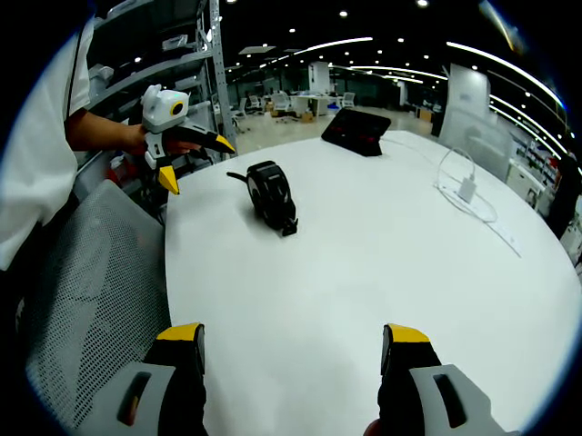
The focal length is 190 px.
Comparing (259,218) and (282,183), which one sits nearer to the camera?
(282,183)

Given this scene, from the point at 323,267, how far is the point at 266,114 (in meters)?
5.52

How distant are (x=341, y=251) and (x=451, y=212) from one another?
0.26m

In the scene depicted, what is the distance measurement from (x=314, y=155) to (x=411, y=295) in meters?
0.41

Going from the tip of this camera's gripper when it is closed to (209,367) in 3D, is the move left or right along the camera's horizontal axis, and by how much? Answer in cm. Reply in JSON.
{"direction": "left", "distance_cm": 8.6}

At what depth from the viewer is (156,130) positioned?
22.9cm

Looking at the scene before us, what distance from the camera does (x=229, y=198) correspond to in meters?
0.37

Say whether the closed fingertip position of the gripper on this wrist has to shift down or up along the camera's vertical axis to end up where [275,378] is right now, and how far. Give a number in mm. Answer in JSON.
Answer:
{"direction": "down", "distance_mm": 73}

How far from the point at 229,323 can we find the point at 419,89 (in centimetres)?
608.2

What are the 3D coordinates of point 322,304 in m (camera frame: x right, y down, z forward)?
(0.030, 0.079, 0.190)

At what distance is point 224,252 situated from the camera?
0.25 metres

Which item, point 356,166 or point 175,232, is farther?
point 356,166

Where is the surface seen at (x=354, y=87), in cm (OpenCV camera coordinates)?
(177.0, -416.2, 429.2)

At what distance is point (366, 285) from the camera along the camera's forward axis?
0.20 m

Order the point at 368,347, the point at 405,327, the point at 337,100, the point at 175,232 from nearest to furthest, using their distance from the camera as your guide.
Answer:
the point at 405,327, the point at 368,347, the point at 175,232, the point at 337,100

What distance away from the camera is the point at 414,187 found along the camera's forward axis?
0.35 meters

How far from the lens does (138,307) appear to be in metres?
0.17

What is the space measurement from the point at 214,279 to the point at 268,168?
6.67 inches

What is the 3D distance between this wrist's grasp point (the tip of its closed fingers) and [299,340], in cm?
5.8

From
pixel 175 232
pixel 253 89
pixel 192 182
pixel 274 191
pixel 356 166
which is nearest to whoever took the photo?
pixel 274 191

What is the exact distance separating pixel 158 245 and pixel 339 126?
0.62 m

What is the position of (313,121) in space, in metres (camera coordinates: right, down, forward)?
(0.439, -2.430, 3.804)

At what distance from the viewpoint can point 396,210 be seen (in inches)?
11.57

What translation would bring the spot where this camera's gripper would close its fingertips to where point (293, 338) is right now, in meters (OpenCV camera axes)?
(-0.004, 0.043, 0.039)

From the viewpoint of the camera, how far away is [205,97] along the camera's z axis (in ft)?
3.51

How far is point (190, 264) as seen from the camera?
0.801ft

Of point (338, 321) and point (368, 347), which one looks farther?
point (338, 321)
